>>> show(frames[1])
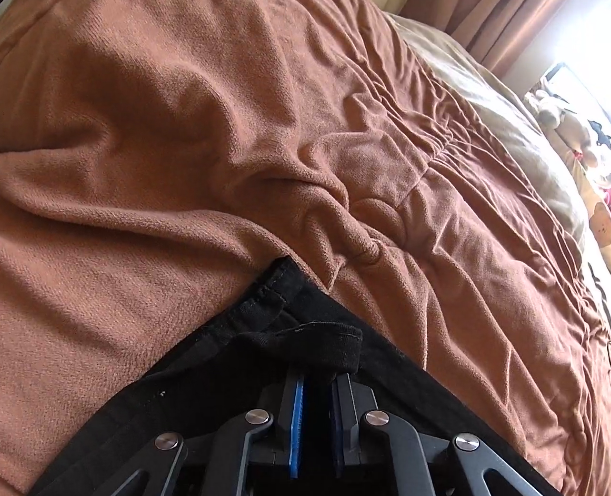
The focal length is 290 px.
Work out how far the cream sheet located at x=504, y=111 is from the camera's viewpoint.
539mm.
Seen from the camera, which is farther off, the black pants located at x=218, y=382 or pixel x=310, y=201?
Pixel x=310, y=201.
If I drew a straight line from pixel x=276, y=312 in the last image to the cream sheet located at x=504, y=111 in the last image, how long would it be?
741mm.
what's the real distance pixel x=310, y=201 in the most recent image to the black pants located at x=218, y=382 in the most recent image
120mm.
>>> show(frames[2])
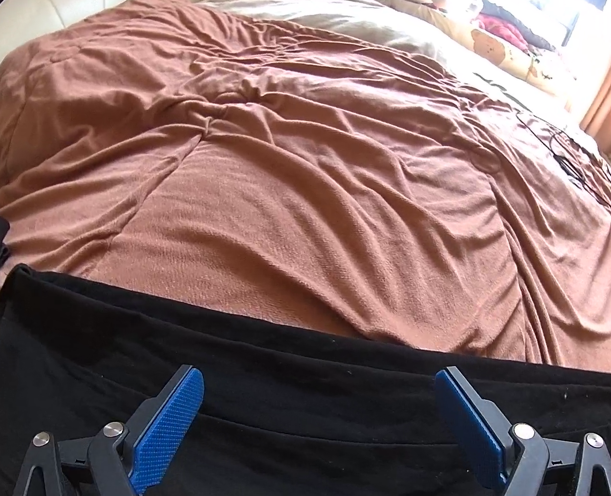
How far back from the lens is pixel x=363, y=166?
327mm.
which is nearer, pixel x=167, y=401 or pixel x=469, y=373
Pixel x=167, y=401.
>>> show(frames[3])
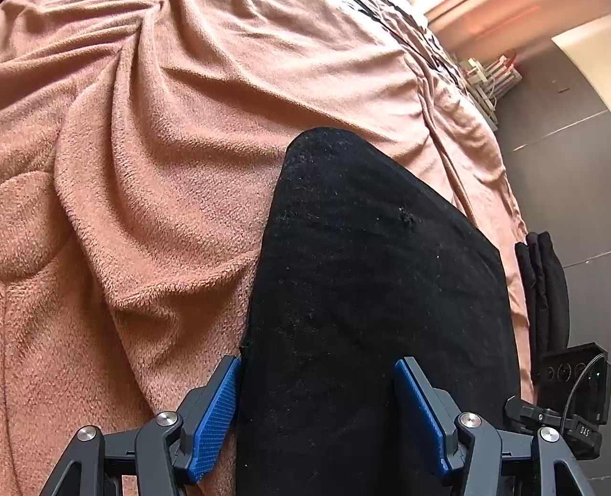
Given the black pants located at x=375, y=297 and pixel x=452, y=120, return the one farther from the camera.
Pixel x=452, y=120.
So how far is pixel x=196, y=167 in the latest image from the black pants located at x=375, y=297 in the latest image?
114mm.
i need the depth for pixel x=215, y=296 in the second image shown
208mm.
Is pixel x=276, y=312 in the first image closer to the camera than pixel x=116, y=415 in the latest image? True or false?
False.
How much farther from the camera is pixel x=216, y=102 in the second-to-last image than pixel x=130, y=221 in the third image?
274mm.
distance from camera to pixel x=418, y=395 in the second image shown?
161mm.
